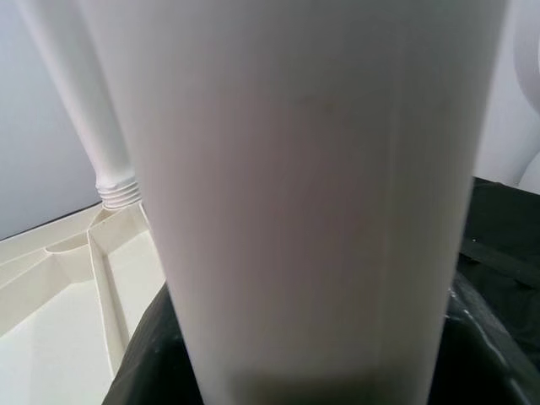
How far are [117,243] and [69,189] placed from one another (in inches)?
6.32

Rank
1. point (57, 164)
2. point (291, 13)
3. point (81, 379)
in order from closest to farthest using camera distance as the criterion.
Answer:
point (291, 13), point (81, 379), point (57, 164)

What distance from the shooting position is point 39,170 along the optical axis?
381 millimetres

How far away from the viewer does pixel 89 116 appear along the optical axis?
0.29m

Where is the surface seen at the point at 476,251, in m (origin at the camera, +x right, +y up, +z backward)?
(0.139, -0.035, -0.231)

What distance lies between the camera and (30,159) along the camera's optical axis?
0.37 metres

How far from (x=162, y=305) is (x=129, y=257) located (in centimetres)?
23.1

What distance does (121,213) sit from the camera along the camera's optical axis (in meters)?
0.31

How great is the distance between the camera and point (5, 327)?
0.23 meters

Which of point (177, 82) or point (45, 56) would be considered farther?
point (45, 56)

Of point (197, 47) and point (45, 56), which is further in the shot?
point (45, 56)

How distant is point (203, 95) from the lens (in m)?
0.04

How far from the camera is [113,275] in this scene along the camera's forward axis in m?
0.26

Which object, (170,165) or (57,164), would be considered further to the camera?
(57,164)

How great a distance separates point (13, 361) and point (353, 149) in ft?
0.82

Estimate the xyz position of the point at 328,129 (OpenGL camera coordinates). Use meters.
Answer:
(0.008, 0.009, -0.045)

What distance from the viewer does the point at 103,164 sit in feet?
1.00

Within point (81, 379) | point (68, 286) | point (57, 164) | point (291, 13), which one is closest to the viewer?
point (291, 13)

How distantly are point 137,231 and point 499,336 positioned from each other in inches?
11.34

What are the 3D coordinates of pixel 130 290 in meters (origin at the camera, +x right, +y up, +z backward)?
(-0.099, -0.065, -0.240)

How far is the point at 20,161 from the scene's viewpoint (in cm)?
37.1

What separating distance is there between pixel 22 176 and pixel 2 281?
16.8 centimetres

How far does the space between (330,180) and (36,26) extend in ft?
1.01
